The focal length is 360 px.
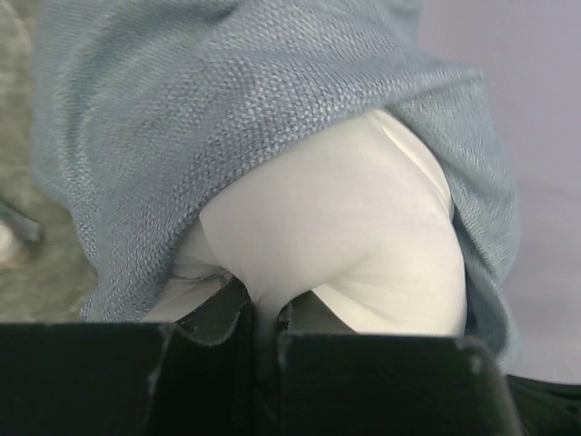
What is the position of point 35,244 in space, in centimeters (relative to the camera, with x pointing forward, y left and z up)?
(29.3, 21.1, -2.0)

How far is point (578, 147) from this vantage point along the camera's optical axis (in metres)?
0.514

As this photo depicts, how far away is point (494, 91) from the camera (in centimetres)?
57.1

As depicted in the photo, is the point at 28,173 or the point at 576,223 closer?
the point at 28,173

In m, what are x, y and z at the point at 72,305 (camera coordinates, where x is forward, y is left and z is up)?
(0.311, 0.192, -0.075)

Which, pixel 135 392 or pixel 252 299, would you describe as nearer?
pixel 135 392

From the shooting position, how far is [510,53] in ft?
1.789

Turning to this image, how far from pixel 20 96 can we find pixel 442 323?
1.144 ft

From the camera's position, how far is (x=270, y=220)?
0.106 metres

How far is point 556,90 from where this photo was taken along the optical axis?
0.515 m

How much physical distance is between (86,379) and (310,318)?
5.7 cm

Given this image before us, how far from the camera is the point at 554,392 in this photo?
27.3cm

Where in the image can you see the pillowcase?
[227, 109]

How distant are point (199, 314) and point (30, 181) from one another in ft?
0.947

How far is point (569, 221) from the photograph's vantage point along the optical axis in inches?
21.44

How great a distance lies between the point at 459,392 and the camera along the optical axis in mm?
30

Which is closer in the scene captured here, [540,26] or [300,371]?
[300,371]

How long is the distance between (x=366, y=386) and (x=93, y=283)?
1.142 feet
